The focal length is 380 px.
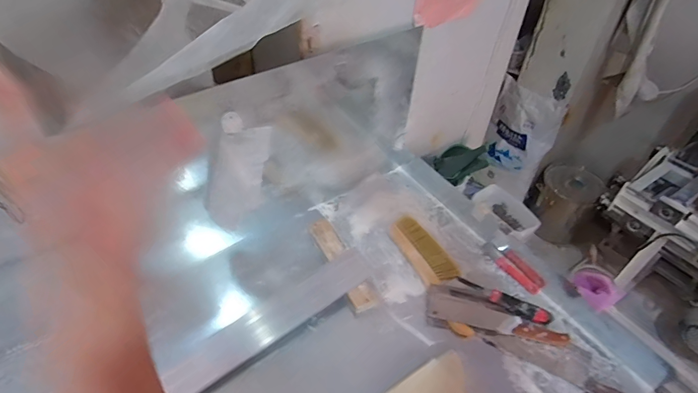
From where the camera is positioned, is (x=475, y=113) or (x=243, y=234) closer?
(x=243, y=234)

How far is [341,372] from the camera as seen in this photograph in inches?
32.64

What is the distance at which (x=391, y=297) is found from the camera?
36.28 inches

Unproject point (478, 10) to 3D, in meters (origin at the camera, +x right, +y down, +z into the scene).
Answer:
(0.382, -0.546, 1.131)

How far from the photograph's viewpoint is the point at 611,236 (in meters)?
2.09

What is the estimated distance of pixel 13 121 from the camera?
22.78 inches

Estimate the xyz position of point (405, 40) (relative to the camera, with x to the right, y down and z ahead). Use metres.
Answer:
(0.139, -0.383, 0.945)

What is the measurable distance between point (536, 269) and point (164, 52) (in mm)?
943

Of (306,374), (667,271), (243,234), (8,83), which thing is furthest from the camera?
(667,271)

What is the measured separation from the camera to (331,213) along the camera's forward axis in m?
1.12

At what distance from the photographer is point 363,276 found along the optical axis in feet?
3.19

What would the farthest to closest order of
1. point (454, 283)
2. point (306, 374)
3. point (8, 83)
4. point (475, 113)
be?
point (475, 113) → point (454, 283) → point (306, 374) → point (8, 83)

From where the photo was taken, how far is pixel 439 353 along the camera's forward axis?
840 millimetres

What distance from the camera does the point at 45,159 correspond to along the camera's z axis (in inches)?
24.63

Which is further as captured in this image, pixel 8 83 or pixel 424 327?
pixel 424 327

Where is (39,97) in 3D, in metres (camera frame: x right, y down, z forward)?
(-0.473, -0.151, 0.587)

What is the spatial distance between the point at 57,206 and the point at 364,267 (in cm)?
64.4

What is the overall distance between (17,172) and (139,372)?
531 millimetres

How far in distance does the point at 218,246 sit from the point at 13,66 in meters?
0.62

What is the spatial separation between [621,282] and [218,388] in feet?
6.14

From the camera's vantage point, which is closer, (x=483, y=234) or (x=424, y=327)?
(x=424, y=327)

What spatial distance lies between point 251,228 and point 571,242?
203.5 centimetres

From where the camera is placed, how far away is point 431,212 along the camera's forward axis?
1.13 meters
